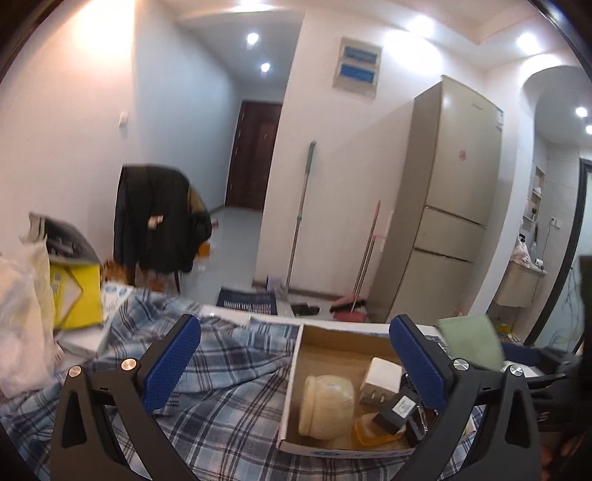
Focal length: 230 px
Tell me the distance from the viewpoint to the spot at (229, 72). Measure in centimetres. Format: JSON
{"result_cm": 267.8}

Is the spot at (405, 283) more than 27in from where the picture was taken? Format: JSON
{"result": true}

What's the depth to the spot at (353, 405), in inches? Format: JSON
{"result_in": 6.5}

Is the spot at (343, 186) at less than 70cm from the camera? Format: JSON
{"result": false}

